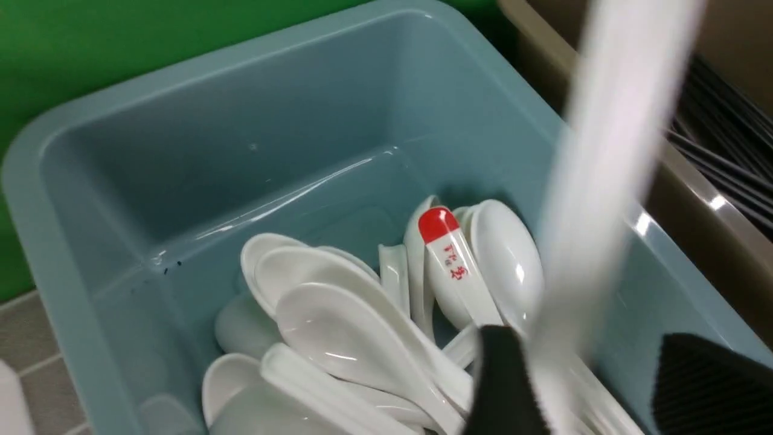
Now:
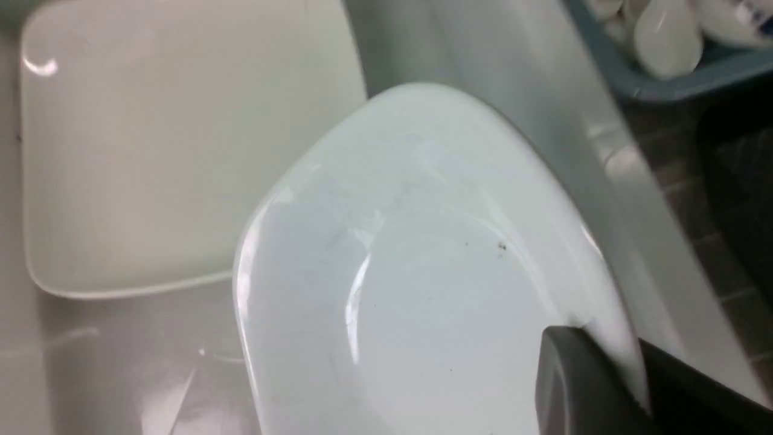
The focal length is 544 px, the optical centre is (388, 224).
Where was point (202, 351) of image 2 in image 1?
out of view
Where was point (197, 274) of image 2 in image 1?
out of view
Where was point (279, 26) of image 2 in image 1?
out of view
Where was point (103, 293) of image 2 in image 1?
out of view
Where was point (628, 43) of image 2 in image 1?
out of view
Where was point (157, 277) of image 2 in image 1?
out of view
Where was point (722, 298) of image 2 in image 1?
out of view
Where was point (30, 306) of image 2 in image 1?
out of view
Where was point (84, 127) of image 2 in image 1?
out of view
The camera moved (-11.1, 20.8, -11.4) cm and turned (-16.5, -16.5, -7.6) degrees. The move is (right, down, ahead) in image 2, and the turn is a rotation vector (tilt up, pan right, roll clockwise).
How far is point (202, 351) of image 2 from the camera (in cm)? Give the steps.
Same point in image 1: out of view, so can't triangulate
Depth by eye ≈ 36.3 cm
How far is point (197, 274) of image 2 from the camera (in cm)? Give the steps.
Same point in image 1: out of view, so can't triangulate
Depth by eye ≈ 34.6 cm
